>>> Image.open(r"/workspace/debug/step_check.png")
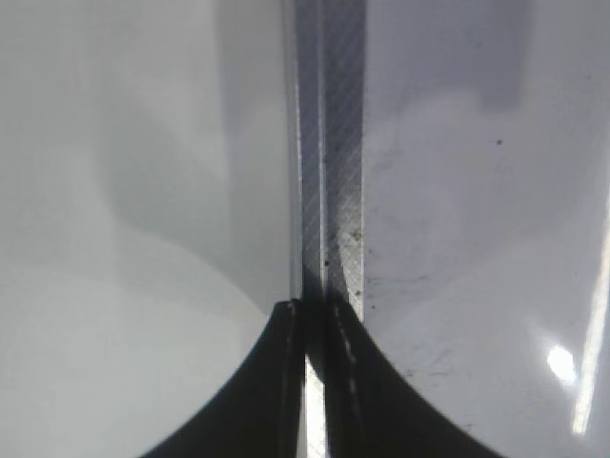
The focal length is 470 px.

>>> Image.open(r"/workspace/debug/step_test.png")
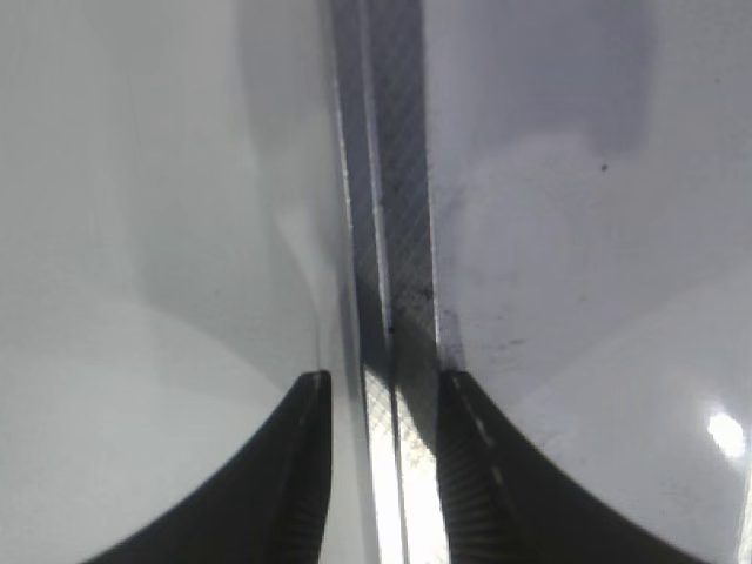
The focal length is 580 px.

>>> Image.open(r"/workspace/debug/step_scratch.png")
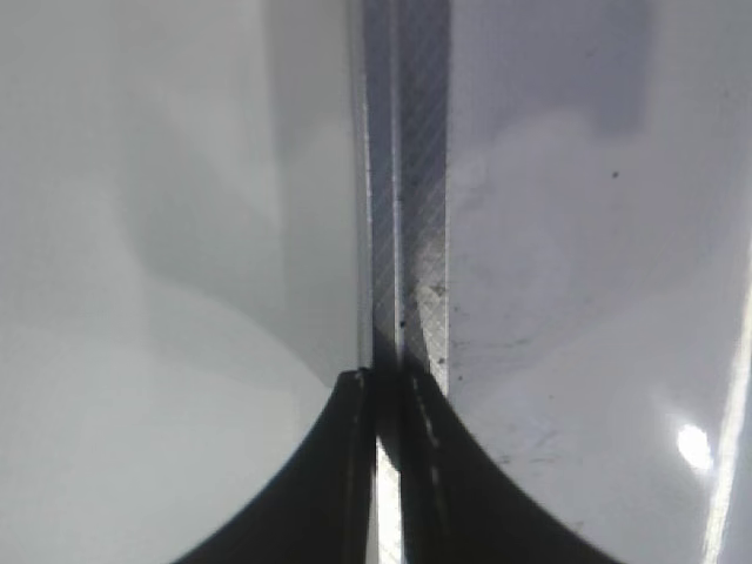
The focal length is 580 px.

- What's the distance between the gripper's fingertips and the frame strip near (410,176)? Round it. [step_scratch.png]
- ~0.05 metres
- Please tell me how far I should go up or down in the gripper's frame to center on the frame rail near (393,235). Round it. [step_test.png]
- Up by 0.04 metres
